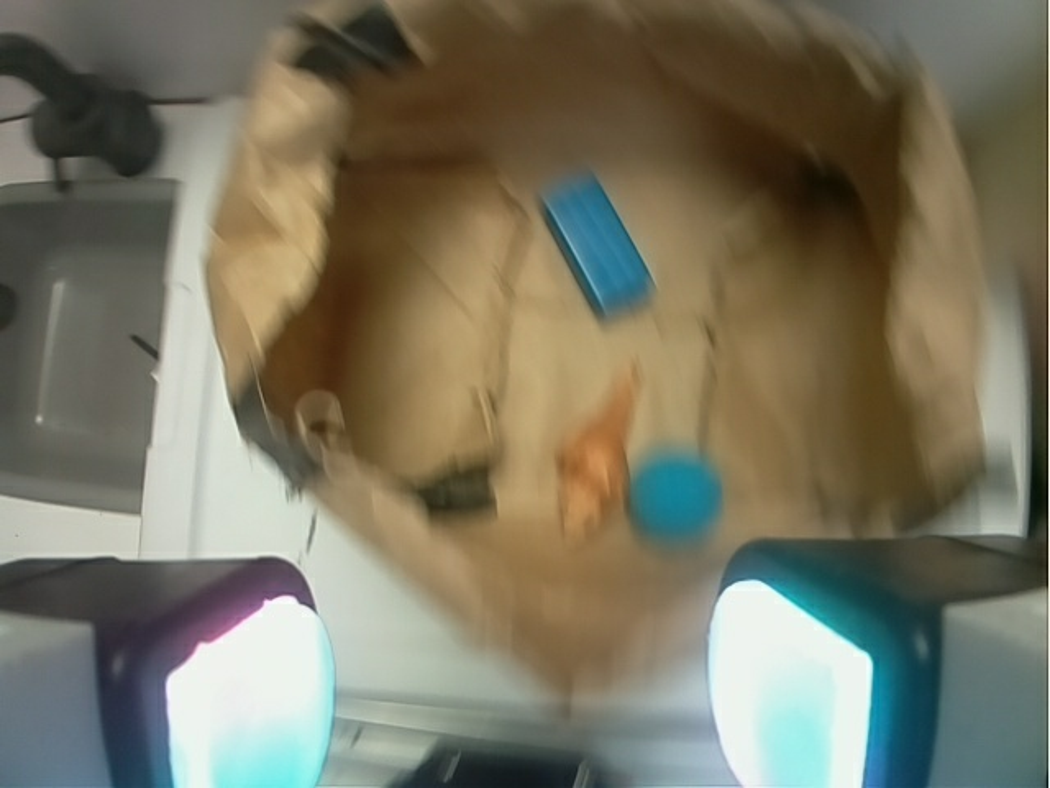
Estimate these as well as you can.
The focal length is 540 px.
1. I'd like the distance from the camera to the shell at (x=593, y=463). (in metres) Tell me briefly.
The shell at (x=593, y=463) lies at roughly 0.235 m from the camera.
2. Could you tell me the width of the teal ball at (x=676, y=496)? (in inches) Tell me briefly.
The true width of the teal ball at (x=676, y=496) is 1.5 in.
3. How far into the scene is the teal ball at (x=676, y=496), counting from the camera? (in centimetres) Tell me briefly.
The teal ball at (x=676, y=496) is at a depth of 22.6 cm.
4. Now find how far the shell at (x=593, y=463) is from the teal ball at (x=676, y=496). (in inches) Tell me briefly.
Going straight from the teal ball at (x=676, y=496) to the shell at (x=593, y=463) covers 1.5 in.
